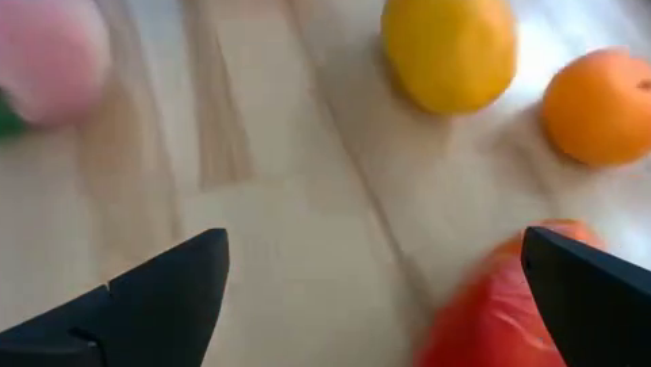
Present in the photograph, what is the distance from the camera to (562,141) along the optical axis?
27.8 cm

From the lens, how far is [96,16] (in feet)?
0.727

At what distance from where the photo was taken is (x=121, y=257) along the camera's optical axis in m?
0.212

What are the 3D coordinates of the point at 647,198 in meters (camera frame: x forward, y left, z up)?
(0.293, -0.222, -0.010)

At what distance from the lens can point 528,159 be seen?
28.7 centimetres

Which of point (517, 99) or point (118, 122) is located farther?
point (517, 99)

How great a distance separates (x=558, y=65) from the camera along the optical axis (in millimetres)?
333

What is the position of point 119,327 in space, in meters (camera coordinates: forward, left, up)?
(0.066, 0.030, -0.021)

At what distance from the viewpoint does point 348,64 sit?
29.1cm

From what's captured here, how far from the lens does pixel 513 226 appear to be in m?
0.262

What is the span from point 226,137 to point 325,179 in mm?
60

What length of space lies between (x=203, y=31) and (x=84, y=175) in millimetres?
114

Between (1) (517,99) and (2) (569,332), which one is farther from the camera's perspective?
(1) (517,99)

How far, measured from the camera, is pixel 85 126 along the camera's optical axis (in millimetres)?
237

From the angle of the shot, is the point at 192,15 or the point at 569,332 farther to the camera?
the point at 192,15

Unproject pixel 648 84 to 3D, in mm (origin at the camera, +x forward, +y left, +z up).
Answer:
(251, -191, 58)

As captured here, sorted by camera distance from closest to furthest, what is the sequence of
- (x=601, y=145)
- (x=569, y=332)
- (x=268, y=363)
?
(x=569, y=332) < (x=268, y=363) < (x=601, y=145)

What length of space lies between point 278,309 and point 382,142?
0.116 m

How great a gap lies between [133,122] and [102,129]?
1.6 cm

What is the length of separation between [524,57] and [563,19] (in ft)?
0.235

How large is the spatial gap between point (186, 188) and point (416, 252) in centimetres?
12.7

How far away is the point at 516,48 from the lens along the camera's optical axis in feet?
0.788

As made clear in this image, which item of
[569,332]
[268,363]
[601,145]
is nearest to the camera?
[569,332]
